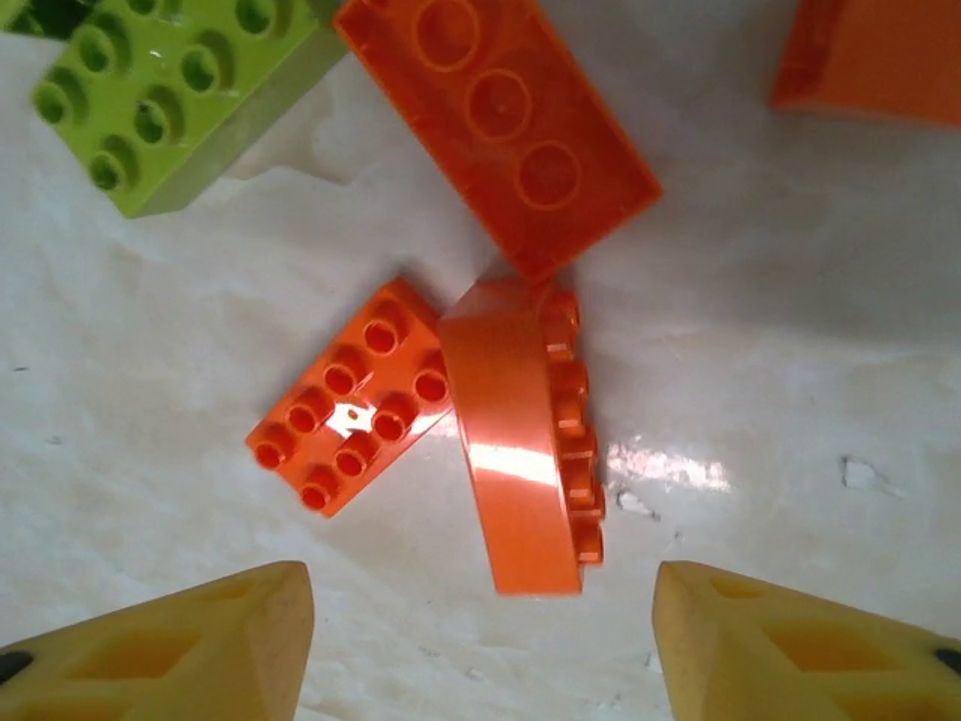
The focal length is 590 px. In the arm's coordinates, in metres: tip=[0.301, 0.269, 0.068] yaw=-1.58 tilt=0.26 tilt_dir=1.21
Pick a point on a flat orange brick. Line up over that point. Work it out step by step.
Flat orange brick: at (353, 397)
Going straight down, the gripper lands at: (517, 495)
Error right in the picture ≈ -0.045 m
Error up in the picture ≈ 0.008 m
Picture right, in the arm's axes = (cos(yaw), sin(yaw)) = (cos(-1.58), sin(-1.58)) = (-0.009, -1.000)
Picture up, in the arm's axes = (-sin(yaw), cos(yaw)) = (1.000, -0.009)
Move = error right × picture right + error up × picture up = -0.045 × (-0.009, -1.000) + 0.008 × (1.000, -0.009) = (0.008, 0.045) m
Goal = tip + move = (0.301, 0.269) + (0.008, 0.045) = (0.309, 0.314) m
Length of the move = √(0.008² + 0.045²) = 0.046 m
Lined up before moving (within 0.02 m)? 0.046 ≥ 0.02, so no
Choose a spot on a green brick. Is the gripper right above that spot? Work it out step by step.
Green brick: at (167, 90)
Going straight down, the gripper lands at: (517, 495)
Error right in the picture ≈ -0.074 m
Error up in the picture ≈ 0.077 m
Picture right, in the arm's axes = (cos(yaw), sin(yaw)) = (cos(-1.58), sin(-1.58)) = (-0.009, -1.000)
Picture up, in the arm's axes = (-sin(yaw), cos(yaw)) = (1.000, -0.009)
Move = error right × picture right + error up × picture up = -0.074 × (-0.009, -1.000) + 0.077 × (1.000, -0.009) = (0.078, 0.073) m
Goal = tip + move = (0.301, 0.269) + (0.078, 0.073) = (0.379, 0.342) m
Length of the move = √(0.078² + 0.073²) = 0.107 m
Lined up (within 0.02 m)? 0.107 ≥ 0.02, so no
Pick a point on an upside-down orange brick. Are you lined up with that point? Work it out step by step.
Upside-down orange brick: at (496, 122)
Going straight down, the gripper lands at: (517, 495)
Error right in the picture ≈ -0.009 m
Error up in the picture ≈ 0.070 m
Picture right, in the arm's axes = (cos(yaw), sin(yaw)) = (cos(-1.58), sin(-1.58)) = (-0.009, -1.000)
Picture up, in the arm's axes = (-sin(yaw), cos(yaw)) = (1.000, -0.009)
Move = error right × picture right + error up × picture up = -0.009 × (-0.009, -1.000) + 0.070 × (1.000, -0.009) = (0.070, 0.008) m
Goal = tip + move = (0.301, 0.269) + (0.070, 0.008) = (0.371, 0.277) m
Length of the move = √(0.070² + 0.008²) = 0.070 m
Lined up (within 0.02 m)? 0.070 ≥ 0.02, so no
